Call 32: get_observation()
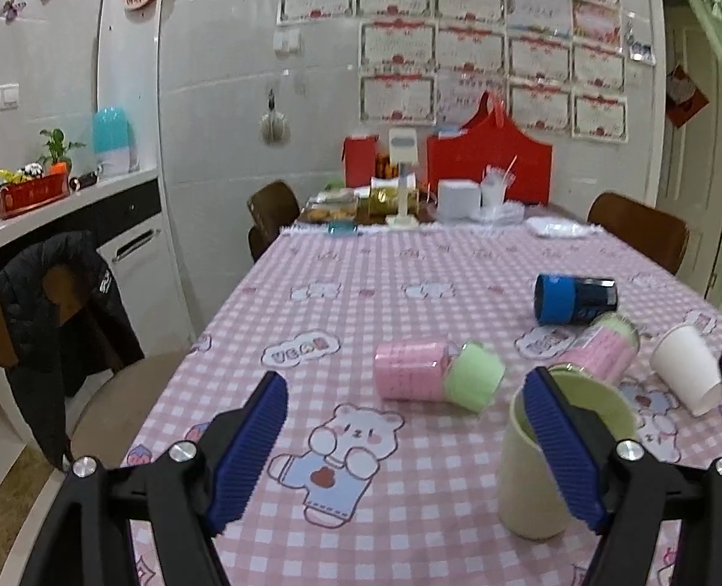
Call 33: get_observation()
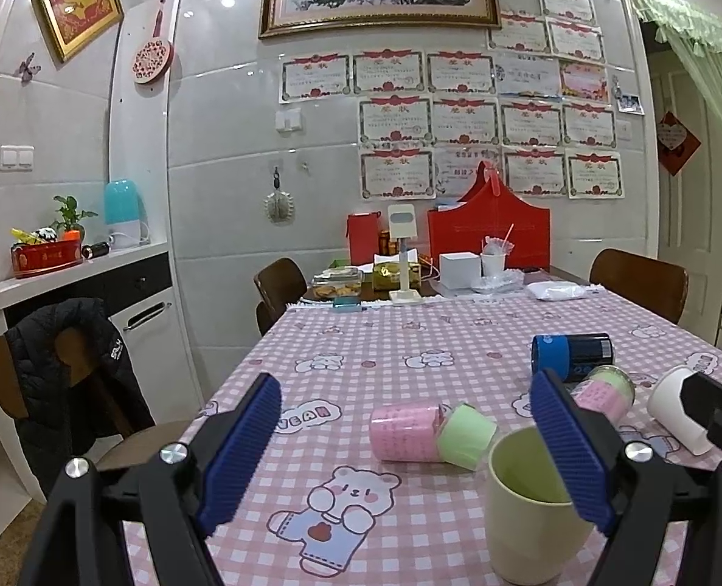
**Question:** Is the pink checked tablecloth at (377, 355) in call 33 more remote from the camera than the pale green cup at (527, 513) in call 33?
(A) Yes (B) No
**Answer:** (A)

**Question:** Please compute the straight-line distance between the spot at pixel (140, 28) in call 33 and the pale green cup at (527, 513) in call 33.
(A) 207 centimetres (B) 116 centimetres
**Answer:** (A)

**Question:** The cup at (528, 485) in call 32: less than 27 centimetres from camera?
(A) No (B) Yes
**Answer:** (B)

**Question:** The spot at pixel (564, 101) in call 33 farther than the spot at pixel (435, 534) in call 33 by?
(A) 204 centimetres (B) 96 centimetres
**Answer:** (B)

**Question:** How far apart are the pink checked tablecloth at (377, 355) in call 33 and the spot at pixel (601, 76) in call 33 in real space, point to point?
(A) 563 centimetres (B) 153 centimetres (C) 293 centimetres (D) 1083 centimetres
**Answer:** (B)

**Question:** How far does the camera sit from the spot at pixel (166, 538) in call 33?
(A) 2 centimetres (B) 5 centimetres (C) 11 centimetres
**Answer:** (B)

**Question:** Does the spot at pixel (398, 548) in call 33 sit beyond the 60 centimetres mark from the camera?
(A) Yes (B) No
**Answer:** (B)

